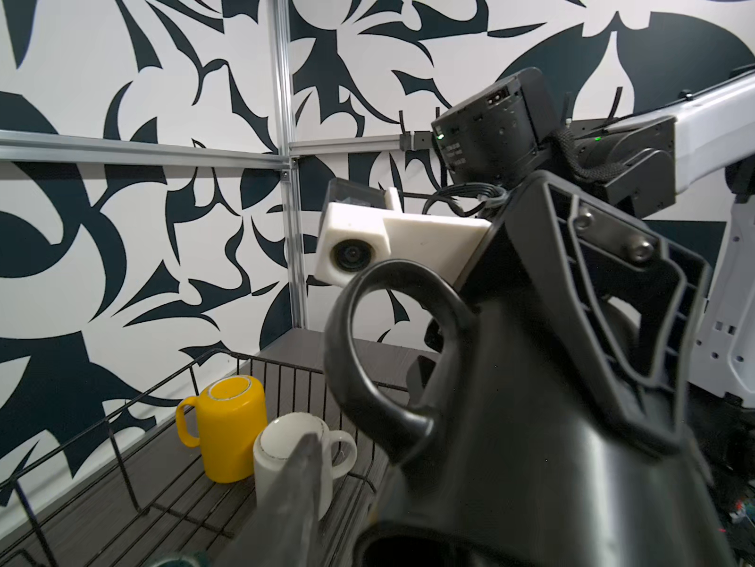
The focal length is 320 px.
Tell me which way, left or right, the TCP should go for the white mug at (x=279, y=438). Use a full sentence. For alignment with the white mug at (x=279, y=438), the direction of travel is left.
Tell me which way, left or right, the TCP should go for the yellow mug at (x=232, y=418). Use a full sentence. For alignment with the yellow mug at (x=232, y=418), the direction of travel is left.
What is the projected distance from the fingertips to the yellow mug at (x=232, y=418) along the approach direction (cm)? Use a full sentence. Along where the gripper points, the separation between its tips and the yellow mug at (x=232, y=418) is 20.4 centimeters.
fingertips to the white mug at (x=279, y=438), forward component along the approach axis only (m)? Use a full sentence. Along where the gripper points, the separation between its tips and the white mug at (x=279, y=438) is 0.172 meters.
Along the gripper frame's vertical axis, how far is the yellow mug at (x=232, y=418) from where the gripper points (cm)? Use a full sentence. The up/down offset of the yellow mug at (x=232, y=418) from the tool axis, in the tool frame, is 23.1 centimeters down.
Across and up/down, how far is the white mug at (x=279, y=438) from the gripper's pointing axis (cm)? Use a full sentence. The sideways and vertical offset from the gripper's axis to the white mug at (x=279, y=438) is 10.2 centimeters left and 22.2 centimeters down.
